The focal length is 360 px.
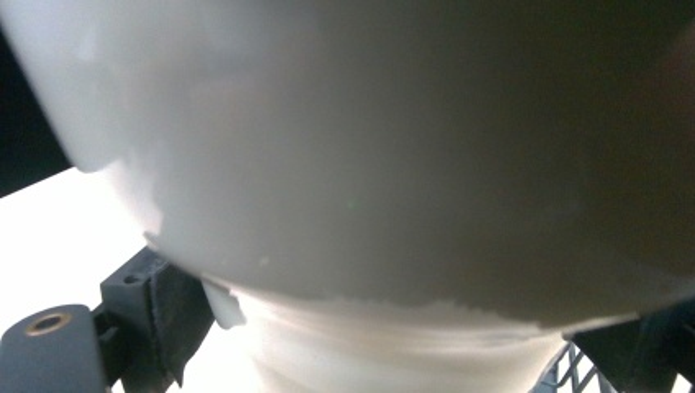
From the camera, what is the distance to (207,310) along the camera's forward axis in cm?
8.4

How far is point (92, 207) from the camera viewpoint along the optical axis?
479mm

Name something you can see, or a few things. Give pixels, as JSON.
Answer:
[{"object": "rack", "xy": [569, 369]}]

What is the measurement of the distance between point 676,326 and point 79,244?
0.52m

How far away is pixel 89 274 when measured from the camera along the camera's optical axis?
1.245ft

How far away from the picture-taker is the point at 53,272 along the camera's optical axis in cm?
38.2

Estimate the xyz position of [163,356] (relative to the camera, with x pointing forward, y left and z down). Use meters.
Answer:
(0.070, 0.036, 0.032)

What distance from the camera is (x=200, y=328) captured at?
0.08 m

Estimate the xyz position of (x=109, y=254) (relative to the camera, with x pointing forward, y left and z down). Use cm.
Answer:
(40.4, 27.1, 6.7)

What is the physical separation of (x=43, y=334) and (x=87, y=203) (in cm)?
52.0

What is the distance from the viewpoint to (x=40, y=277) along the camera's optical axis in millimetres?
376

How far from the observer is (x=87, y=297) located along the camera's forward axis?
13.95 inches

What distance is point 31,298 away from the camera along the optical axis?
13.85 inches
